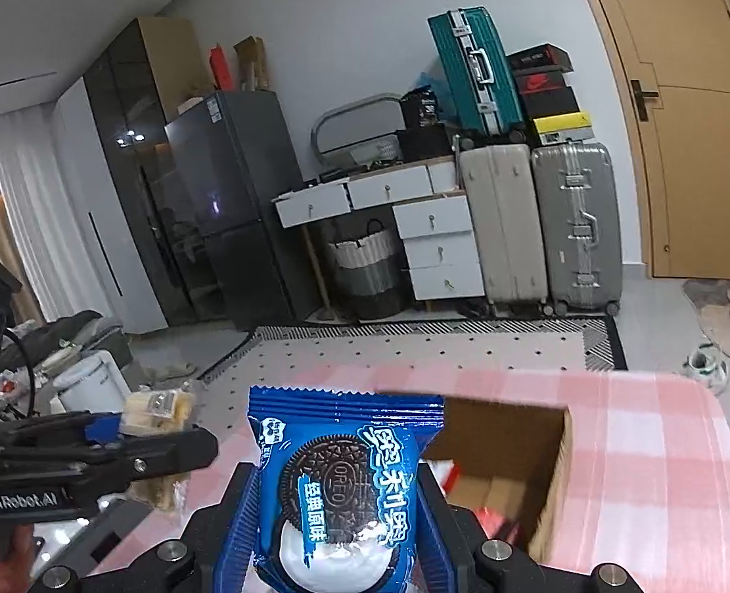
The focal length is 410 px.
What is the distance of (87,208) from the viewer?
3.15 m

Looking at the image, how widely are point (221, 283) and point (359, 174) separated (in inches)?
51.56

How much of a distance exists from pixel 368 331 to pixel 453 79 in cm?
142.2

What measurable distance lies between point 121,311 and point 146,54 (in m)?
2.46

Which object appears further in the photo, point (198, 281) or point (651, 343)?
point (198, 281)

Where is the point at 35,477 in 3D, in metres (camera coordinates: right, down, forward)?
(-0.099, 0.049, 0.082)

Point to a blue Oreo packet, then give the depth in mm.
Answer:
(340, 499), 93 mm

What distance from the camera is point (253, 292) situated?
2657 mm

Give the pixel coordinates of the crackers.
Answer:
(159, 417)

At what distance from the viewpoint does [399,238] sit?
2278mm

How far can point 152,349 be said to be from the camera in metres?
2.99

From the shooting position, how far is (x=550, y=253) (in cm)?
180.1

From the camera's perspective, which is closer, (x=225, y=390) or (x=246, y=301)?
(x=225, y=390)

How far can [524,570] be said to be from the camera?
0.06 metres

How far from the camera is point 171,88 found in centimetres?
244.0

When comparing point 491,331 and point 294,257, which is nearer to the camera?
point 491,331

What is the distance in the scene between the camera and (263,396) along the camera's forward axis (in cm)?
11.4

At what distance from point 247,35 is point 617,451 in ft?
10.38

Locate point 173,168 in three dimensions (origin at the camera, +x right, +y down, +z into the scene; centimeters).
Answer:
(-136.2, -100.3, 263.7)
